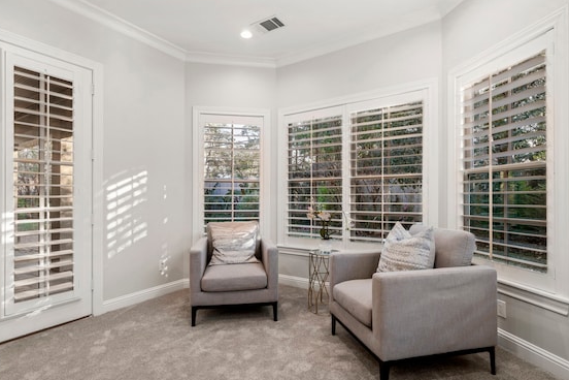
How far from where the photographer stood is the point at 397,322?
185cm

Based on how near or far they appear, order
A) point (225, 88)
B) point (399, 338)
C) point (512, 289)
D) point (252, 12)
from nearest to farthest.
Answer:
point (399, 338) → point (512, 289) → point (252, 12) → point (225, 88)

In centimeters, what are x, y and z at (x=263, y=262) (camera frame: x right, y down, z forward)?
(-21, 73, 319)

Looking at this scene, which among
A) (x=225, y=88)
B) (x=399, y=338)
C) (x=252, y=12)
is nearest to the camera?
(x=399, y=338)

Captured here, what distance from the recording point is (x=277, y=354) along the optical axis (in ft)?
7.46

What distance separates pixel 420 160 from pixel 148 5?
2.93 meters

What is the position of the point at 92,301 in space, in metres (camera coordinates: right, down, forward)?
(-1.80, 1.04, 2.96)

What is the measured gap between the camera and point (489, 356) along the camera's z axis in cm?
225

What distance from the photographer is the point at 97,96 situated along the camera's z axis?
3.02 metres

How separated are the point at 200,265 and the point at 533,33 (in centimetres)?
301

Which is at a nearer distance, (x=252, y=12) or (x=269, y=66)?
(x=252, y=12)

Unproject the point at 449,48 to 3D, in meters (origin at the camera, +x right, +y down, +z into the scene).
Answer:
(1.49, -1.28, 2.93)

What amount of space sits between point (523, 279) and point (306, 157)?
2391 millimetres

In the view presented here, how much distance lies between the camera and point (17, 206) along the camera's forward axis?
97.7 inches

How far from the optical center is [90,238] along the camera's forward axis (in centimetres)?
295

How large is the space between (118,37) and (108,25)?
0.13 meters

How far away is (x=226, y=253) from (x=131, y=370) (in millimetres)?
1368

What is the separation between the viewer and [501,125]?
2393 mm

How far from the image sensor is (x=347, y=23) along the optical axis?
329 centimetres

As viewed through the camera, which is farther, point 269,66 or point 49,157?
point 269,66

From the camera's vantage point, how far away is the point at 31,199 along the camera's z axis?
256 centimetres

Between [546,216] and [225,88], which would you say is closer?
[546,216]

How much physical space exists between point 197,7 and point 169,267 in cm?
276
